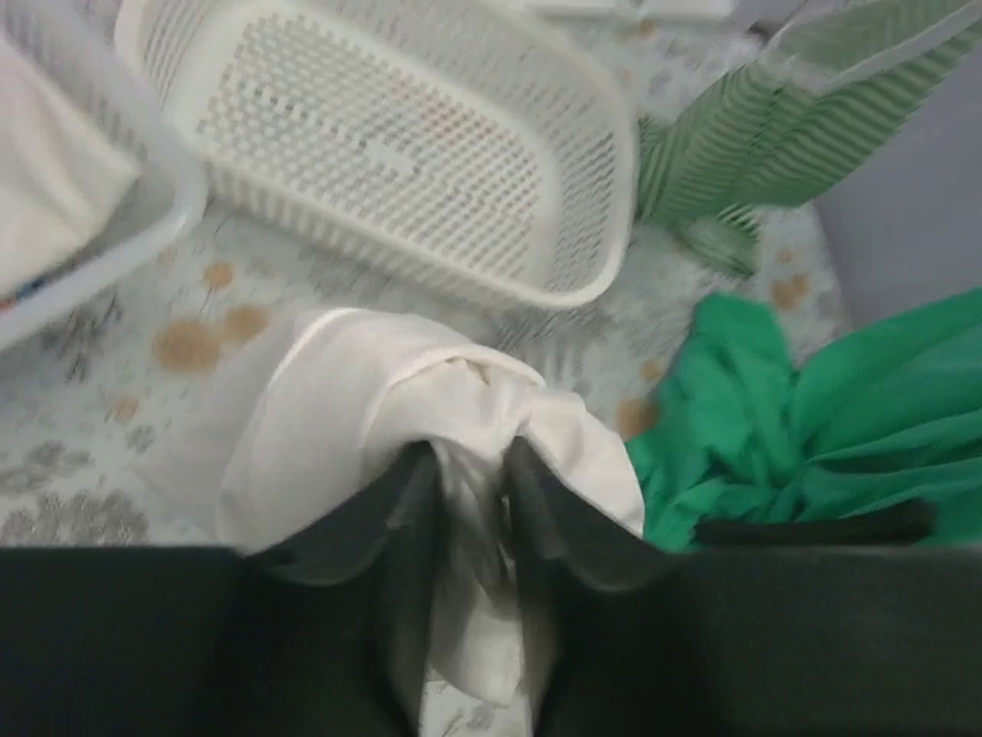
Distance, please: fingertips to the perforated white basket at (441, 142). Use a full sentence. The gap between the jaw tips and the perforated white basket at (441, 142) is about 42.0 cm.
